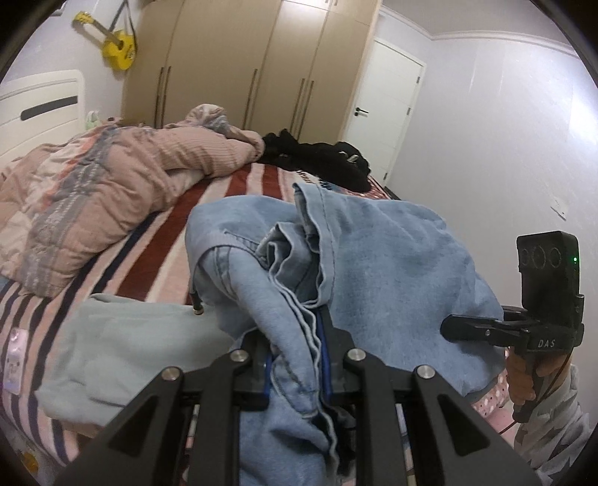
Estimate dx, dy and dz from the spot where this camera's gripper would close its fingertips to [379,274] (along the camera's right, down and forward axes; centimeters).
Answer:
(5.4, -2.0, 1.2)

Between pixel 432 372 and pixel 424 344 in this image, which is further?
pixel 424 344

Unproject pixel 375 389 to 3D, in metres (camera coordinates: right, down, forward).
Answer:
(0.025, 0.043, 0.060)

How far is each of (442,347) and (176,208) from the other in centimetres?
72.5

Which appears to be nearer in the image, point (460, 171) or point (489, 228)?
point (489, 228)

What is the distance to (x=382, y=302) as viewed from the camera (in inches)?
5.43

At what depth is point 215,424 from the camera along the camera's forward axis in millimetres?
47

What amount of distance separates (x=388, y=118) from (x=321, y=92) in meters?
1.215

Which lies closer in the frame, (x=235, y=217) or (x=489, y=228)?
(x=235, y=217)

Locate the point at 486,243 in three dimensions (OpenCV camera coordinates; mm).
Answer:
(1619, -68, 1466)

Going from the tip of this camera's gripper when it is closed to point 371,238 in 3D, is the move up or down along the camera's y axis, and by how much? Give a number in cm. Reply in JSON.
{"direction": "up", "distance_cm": 4.4}

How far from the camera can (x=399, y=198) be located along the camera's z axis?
8.916 feet

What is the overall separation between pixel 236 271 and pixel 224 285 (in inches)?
0.44

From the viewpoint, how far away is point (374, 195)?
1.074 metres

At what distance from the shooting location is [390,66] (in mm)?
1929

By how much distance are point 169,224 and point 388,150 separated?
9.600 ft

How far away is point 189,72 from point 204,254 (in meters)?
2.128

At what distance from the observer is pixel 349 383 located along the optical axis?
0.068 meters

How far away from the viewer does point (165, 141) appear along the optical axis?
1.872 feet

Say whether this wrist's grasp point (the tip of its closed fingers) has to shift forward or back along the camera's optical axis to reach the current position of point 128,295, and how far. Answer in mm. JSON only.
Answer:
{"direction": "forward", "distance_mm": 216}

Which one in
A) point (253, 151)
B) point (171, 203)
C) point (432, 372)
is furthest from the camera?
point (253, 151)

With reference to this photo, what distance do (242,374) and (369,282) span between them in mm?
97

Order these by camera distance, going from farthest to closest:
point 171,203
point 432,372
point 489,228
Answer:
point 489,228 > point 171,203 > point 432,372

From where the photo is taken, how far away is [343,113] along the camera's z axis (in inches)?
72.00

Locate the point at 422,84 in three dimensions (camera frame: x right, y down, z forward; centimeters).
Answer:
(161.2, -215.9, 203.0)

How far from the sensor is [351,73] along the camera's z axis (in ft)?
5.158

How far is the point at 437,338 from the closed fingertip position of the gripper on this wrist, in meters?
0.111
